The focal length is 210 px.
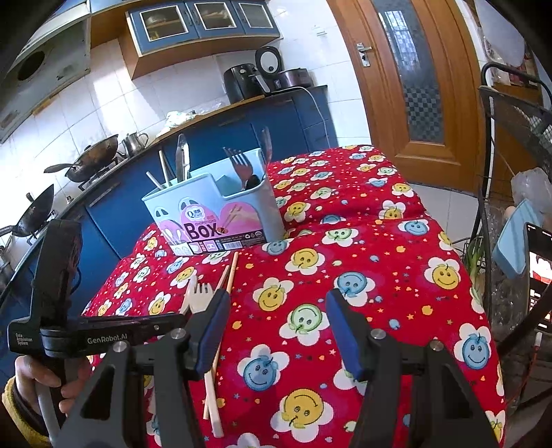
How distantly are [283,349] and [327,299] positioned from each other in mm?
62

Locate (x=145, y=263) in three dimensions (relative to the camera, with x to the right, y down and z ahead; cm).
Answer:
(-24.3, 4.4, 33.8)

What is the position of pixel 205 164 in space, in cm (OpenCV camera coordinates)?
(-31.3, -33.0, 85.0)

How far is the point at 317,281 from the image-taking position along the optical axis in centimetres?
19.0

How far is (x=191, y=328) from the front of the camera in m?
0.082

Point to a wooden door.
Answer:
(414, 79)

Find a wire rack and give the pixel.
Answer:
(486, 123)

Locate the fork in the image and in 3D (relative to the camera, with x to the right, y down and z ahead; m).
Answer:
(204, 293), at (-0.077, 0.057, 0.211)

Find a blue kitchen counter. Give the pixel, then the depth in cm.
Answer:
[242, 124], 91.4 cm

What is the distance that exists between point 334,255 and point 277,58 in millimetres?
1763

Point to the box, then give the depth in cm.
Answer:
(214, 213), 25.7 cm

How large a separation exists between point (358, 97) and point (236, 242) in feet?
4.763

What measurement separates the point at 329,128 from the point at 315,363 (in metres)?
1.606

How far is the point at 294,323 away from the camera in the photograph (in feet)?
0.534

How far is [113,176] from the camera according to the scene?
23.04 inches

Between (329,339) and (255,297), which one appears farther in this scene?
(255,297)

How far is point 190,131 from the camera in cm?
75.4

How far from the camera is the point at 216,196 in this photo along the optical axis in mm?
242

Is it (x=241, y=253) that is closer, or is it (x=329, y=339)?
(x=329, y=339)

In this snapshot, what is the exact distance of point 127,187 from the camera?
0.640 m

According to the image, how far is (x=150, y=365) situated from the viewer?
6.0 centimetres

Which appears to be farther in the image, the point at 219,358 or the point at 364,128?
the point at 364,128
